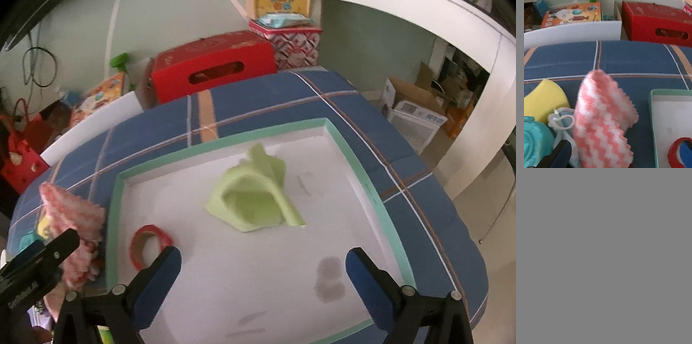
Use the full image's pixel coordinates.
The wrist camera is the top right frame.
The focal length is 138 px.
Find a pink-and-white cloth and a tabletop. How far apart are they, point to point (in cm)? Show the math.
Pink-and-white cloth: at (602, 132), depth ≈ 15.2 cm
Tabletop: at (647, 61), depth ≈ 31.5 cm
Difference in the image plane ≈ 15.6 cm
Depth difference = 31.5 - 15.2 = 16.3 cm
Total distance = √(difference in the image plane² + depth difference²) = √(15.6² + 16.3²) = 22.6 cm
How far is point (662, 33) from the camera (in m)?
0.450
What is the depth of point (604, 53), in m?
0.319
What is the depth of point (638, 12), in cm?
42.0
